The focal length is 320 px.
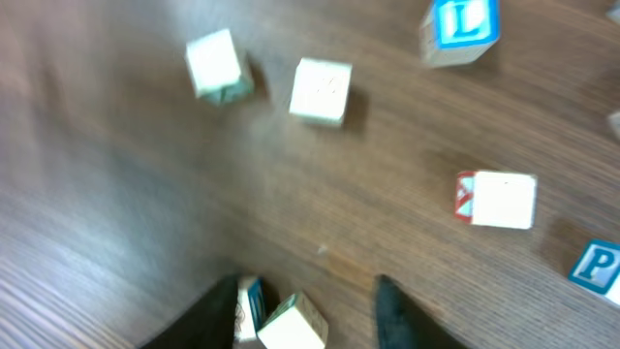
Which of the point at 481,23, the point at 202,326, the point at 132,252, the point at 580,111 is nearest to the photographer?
the point at 202,326

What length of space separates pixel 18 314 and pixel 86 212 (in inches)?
3.83

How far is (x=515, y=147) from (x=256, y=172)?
168mm

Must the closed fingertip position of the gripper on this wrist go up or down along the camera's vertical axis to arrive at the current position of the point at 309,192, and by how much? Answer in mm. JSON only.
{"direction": "up", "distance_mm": 22}

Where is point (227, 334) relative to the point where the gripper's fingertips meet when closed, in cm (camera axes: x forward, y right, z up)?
(-1.3, -2.1, -0.7)

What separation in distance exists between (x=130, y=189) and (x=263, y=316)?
0.131 m

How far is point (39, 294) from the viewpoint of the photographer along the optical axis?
0.778 ft

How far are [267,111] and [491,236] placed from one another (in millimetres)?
166

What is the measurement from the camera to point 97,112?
0.232 metres

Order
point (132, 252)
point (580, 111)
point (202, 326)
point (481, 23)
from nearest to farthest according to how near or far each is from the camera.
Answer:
point (202, 326)
point (481, 23)
point (580, 111)
point (132, 252)

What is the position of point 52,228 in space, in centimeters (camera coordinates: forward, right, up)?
(23.6, -19.3, -4.2)

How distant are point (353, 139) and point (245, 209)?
0.088 m

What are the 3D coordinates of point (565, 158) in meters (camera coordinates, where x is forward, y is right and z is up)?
(0.192, 0.159, 0.009)

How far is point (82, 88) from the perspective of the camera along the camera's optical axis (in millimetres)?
234

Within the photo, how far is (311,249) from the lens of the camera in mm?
211

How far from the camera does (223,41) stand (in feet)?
0.618

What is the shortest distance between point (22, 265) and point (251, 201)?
188 millimetres

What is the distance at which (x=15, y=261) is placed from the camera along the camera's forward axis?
0.240m

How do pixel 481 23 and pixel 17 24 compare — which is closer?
pixel 481 23

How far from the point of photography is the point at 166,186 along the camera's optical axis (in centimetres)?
22.5

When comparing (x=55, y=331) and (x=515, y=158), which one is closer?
(x=515, y=158)

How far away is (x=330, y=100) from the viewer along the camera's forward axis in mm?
180

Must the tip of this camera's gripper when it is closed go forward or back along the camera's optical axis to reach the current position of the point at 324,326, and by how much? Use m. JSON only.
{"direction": "forward", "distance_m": 0.105}

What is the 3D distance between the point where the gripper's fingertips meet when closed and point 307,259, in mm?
119

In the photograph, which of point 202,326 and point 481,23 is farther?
point 481,23

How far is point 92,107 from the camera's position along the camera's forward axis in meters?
0.232

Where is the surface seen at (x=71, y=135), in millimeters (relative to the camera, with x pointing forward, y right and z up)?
(234, -178, 29)
